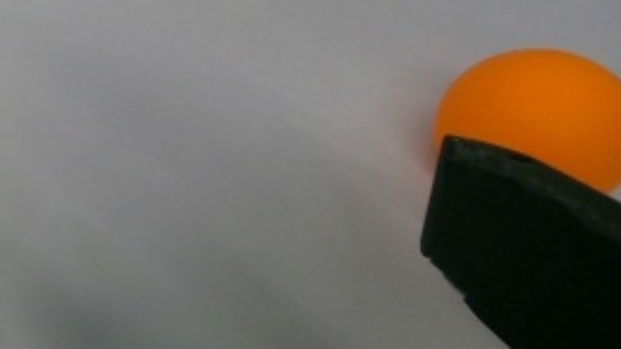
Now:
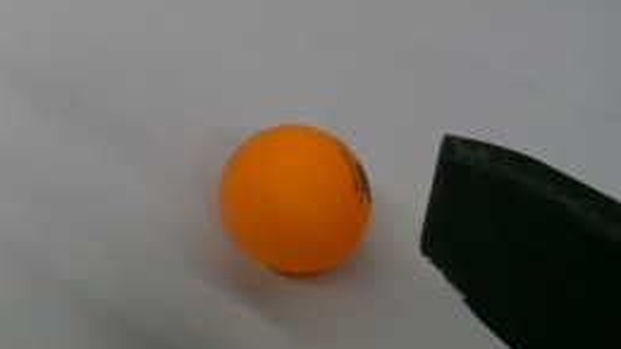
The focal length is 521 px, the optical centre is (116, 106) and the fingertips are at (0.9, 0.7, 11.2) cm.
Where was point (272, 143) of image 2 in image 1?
[513, 67]
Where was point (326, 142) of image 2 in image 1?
[588, 67]
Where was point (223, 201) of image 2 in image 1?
[440, 130]
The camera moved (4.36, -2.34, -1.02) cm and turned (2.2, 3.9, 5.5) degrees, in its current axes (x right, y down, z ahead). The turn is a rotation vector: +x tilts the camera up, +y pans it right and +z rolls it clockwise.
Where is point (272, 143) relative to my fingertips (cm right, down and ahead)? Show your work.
Match in image 1: (513, 67)
Lens distortion: small
Without the rotation = (513, 67) rotated by (-2.2, -3.9, -5.5) degrees = (454, 54)
Disparity in x = 454 − 272 = 182 px
Pixels from centre = 454 − 116 = 338 px
Depth = (focal length × move right − pixels from centre × move ahead) ÷ disparity = (521 × 4.36 − 338 × (-1.02)) ÷ 182 = (2271.56 − (-344.76)) ÷ 182 = 2616.32 ÷ 182 = 14.4 cm
Right of the camera = (x − centre x) × depth ÷ focal length = (272 − 116) × 14.4 ÷ 521 = 4.3 cm
Down from the camera = (y − centre y) × depth ÷ focal length = (143 − 106) × 14.4 ÷ 521 = 1.0 cm
From the fingertips = (right, down, depth) − fingertips = (4.3, 1.0, 14.4) − (0.9, 0.7, 11.2) = (3.4, 0.3, 3.2) cm
Between the fingers? no
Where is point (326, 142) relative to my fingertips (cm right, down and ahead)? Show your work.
Match in image 1: (588, 67)
Lens distortion: small
Without the rotation = (588, 67) rotated by (-2.2, -3.9, -5.5) degrees = (521, 48)
Disparity in x = 521 − 326 = 195 px
Pixels from centre = 521 − 116 = 405 px
Depth = (focal length × move right − pixels from centre × move ahead) ÷ disparity = (521 × 4.36 − 405 × (-1.02)) ÷ 195 = (2271.56 − (-413.1)) ÷ 195 = 2684.66 ÷ 195 = 13.8 cm
Right of the camera = (x − centre x) × depth ÷ focal length = (326 − 116) × 13.8 ÷ 521 = 5.6 cm
Down from the camera = (y − centre y) × depth ÷ focal length = (142 − 106) × 13.8 ÷ 521 = 1.0 cm
From the fingertips = (right, down, depth) − fingertips = (5.6, 1.0, 13.8) − (0.9, 0.7, 11.2) = (4.7, 0.3, 2.6) cm
Between the fingers? no
